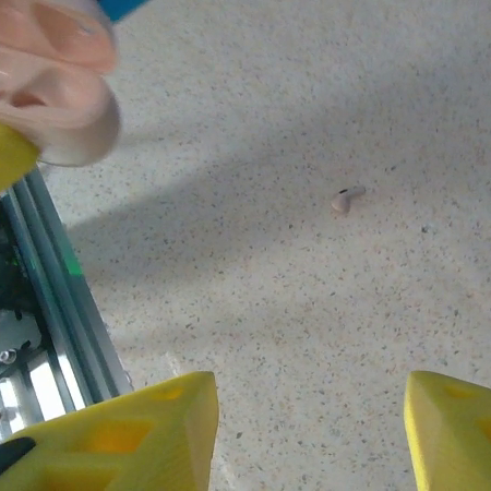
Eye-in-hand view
Quick sanity check: is the pale pink charging case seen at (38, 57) closer than 7 centimetres to the end effector tips?

No.

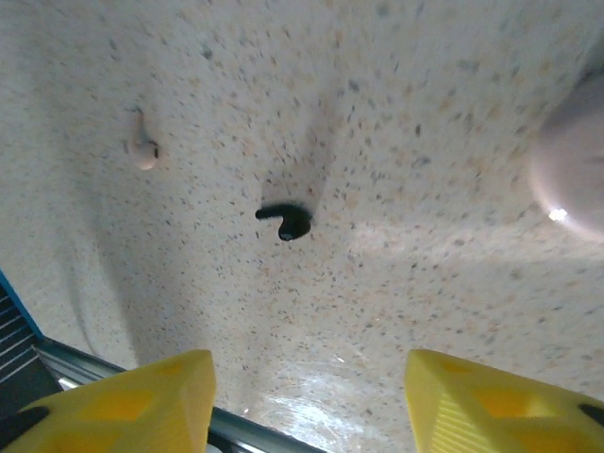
Quick sanity check: is the black earbud seen at (294, 226) closer than 18 centimetres to the end effector tips?

Yes.

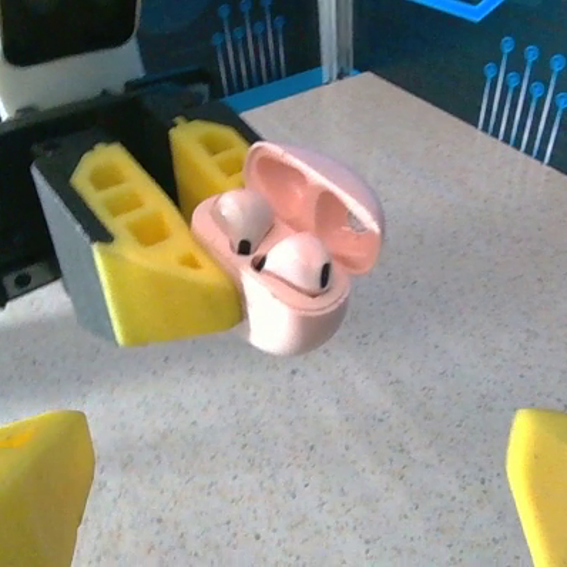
Quick sanity check: is the earbud seen at (241, 211) closer than 3 centimetres to the end effector tips?

No.

